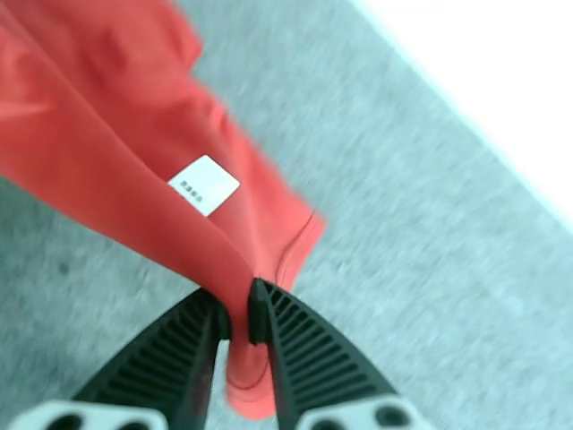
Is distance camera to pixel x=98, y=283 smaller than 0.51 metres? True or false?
True.
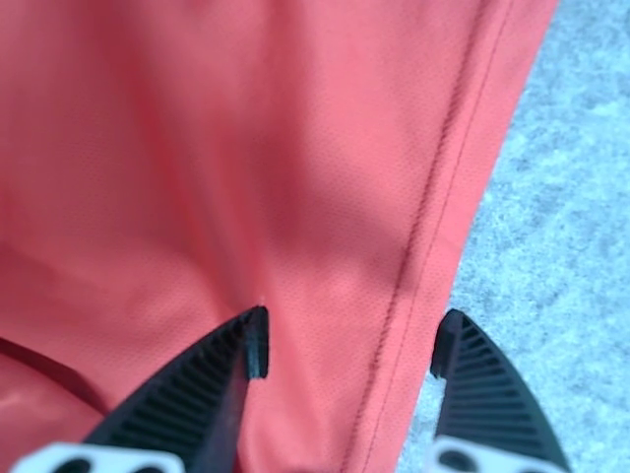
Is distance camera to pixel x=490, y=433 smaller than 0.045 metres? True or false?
False.
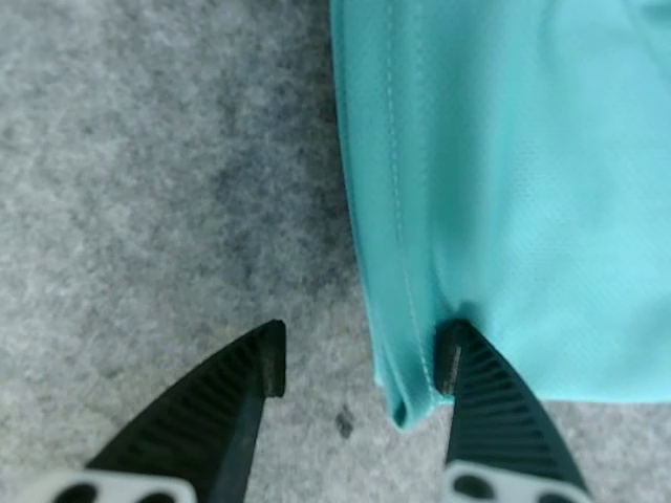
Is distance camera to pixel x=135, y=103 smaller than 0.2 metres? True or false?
True.
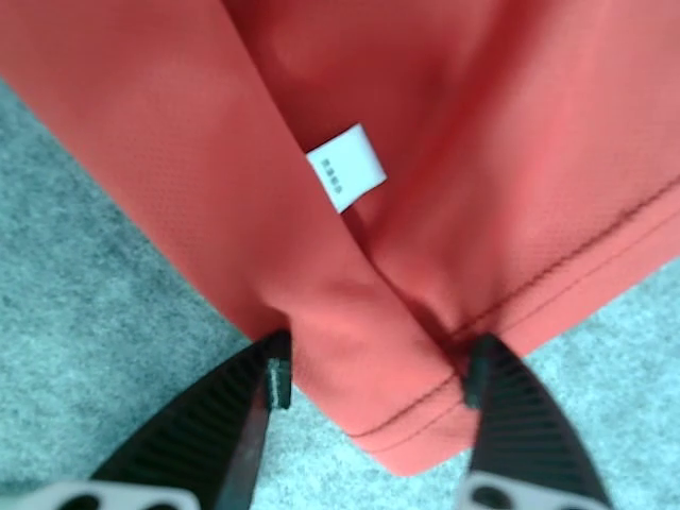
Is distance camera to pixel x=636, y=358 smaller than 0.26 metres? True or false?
True.
